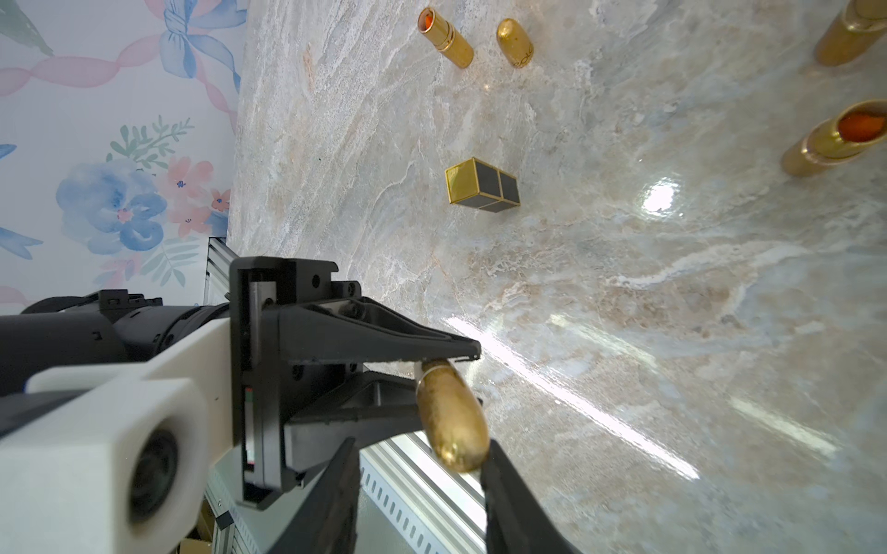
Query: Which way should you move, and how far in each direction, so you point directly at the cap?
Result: 0.7 cm to the right and 1.3 cm up.
